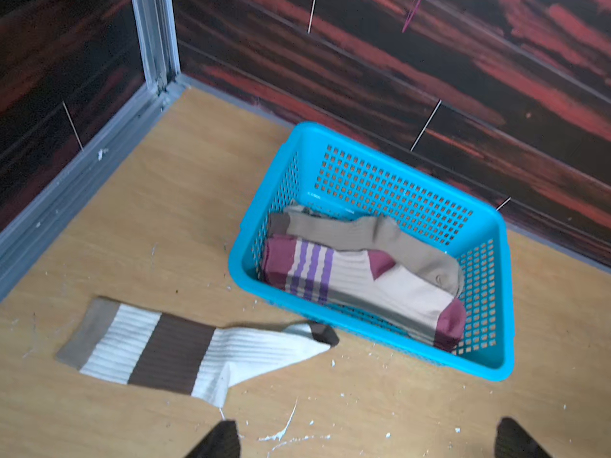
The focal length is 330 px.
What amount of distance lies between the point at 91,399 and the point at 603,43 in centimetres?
72.5

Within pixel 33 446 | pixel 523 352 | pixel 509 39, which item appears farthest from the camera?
pixel 523 352

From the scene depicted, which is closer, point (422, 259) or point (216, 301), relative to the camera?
point (216, 301)

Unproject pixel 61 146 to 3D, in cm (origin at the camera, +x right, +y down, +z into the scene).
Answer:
(-32.9, -10.4, 51.3)

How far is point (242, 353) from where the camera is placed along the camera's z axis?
390mm

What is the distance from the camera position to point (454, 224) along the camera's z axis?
0.51m

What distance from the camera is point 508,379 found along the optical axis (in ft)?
1.49

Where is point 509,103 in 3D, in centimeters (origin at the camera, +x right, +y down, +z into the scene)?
(32.6, -18.8, 48.5)

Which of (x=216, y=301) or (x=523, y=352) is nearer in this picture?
(x=216, y=301)

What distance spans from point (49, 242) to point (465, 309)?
53.5cm

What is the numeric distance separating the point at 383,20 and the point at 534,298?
1.689 feet

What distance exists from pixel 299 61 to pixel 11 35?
34.0 cm

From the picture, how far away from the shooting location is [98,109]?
1.831 ft

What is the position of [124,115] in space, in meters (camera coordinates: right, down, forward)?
(-0.281, -0.167, 0.580)

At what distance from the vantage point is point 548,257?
613 mm

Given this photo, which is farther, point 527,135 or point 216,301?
point 527,135

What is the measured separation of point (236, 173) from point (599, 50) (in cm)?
54.1

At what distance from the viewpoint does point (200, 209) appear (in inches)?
19.64

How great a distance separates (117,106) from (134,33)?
10.9 cm

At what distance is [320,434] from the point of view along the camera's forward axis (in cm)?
37.4

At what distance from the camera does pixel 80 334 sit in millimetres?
381

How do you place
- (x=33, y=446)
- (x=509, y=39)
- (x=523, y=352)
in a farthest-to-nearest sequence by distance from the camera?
(x=523, y=352) → (x=509, y=39) → (x=33, y=446)

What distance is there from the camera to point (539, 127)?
19.55 inches
